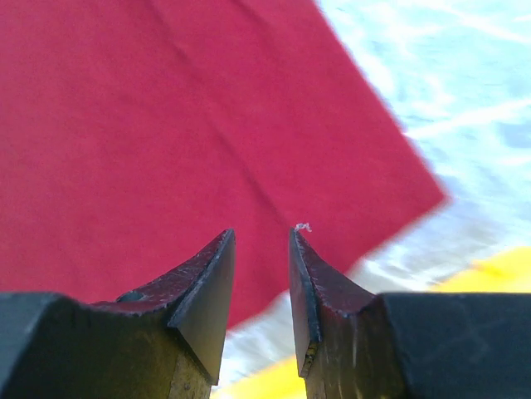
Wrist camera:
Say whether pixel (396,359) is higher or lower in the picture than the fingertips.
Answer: lower
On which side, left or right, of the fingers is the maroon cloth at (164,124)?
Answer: left
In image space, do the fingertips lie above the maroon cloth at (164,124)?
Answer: no
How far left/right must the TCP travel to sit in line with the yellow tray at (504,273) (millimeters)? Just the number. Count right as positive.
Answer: +185
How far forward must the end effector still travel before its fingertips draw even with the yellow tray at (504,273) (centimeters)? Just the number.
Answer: 3.5
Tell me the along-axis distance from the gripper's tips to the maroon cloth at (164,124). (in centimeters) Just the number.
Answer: 11.6
